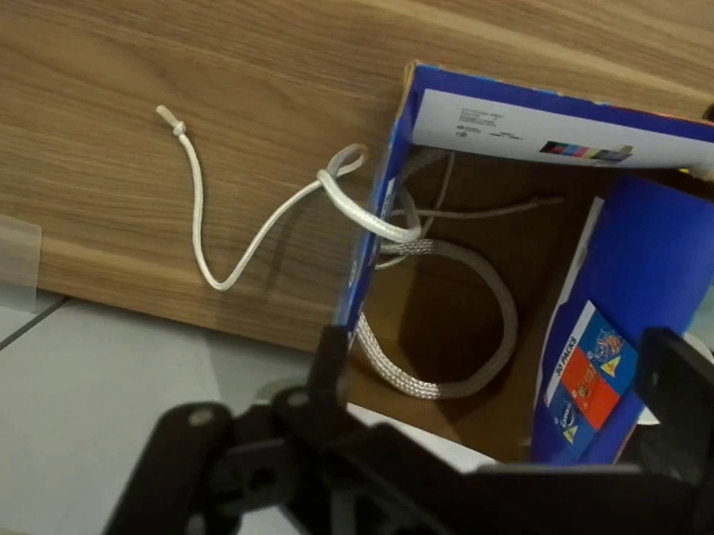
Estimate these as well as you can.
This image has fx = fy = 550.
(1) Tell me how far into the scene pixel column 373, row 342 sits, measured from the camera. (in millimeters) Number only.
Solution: 516
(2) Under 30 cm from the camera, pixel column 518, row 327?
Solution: no
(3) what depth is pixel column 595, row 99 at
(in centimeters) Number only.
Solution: 43.5
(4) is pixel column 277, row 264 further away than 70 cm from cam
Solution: no
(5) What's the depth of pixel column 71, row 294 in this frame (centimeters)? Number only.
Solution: 54.5
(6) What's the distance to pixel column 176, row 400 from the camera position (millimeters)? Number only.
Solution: 475
